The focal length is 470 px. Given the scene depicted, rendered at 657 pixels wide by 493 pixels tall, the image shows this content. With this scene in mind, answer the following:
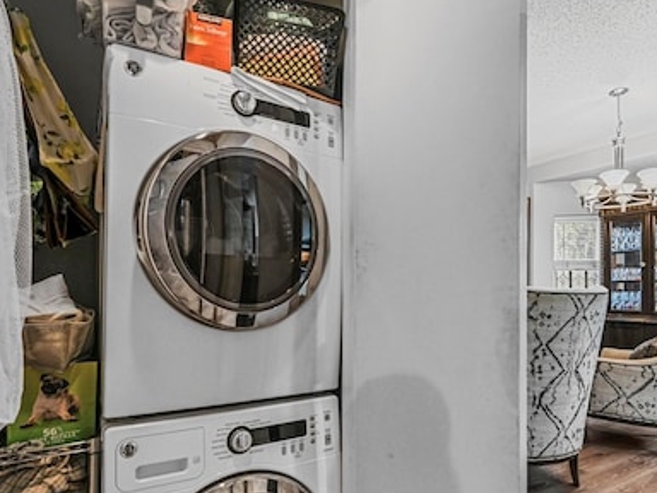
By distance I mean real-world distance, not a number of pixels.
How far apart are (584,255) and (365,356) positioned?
195 inches

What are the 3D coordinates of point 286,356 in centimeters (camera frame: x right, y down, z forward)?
(-11, 29, 123)

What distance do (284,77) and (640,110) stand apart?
3.71 m

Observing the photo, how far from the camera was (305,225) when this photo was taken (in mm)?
1270

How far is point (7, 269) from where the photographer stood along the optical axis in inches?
29.0

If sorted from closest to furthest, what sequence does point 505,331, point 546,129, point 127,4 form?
point 505,331
point 127,4
point 546,129

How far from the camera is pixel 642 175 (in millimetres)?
3459

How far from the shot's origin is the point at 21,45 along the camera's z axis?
4.04ft

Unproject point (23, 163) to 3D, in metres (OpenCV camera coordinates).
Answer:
(-0.50, -0.13, 0.83)

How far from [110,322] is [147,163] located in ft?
1.18

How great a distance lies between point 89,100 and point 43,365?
1.10 m

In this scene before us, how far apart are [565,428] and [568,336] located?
488mm

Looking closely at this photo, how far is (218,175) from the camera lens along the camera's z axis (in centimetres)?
119

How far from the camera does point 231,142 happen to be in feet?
3.91

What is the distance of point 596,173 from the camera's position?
4.87 m

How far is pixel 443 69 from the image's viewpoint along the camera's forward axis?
3.68 feet

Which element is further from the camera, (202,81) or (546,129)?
(546,129)

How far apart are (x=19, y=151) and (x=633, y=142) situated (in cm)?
492

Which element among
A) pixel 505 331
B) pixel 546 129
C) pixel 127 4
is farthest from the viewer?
pixel 546 129

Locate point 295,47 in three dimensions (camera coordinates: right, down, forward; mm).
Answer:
(-89, -553, 1393)

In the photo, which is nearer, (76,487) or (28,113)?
(76,487)

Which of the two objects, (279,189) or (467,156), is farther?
(279,189)

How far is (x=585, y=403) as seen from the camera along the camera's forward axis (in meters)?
2.37
